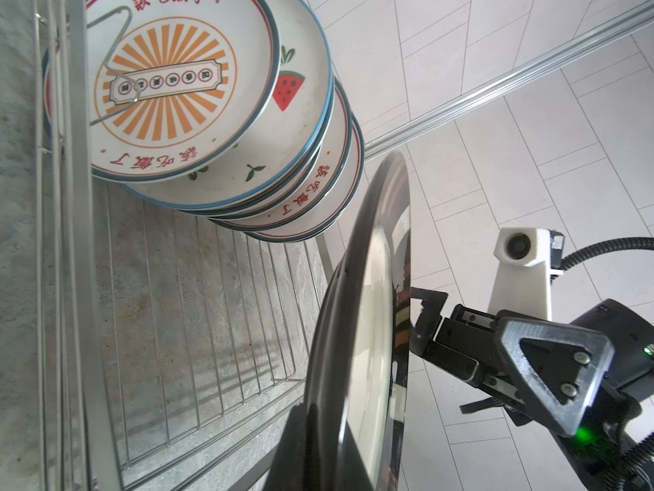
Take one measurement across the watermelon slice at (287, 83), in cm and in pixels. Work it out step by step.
Physical span ≈ 3.0 cm
Opposite edges: (276, 103), (294, 72)
Span in pixels = √((294 - 276)² + (103 - 72)²) = 36 px
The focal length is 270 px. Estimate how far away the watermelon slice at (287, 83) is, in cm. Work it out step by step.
Distance from the camera = focal length × physical span / span in pixels = 270 × 3.0 / 36 = 22.5 cm
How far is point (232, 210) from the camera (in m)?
0.23
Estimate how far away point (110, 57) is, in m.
0.22
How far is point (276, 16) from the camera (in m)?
0.24
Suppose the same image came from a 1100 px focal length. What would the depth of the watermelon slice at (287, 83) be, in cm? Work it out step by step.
Distance from the camera = focal length × physical span / span in pixels = 1100 × 3.0 / 36 = 91.7 cm
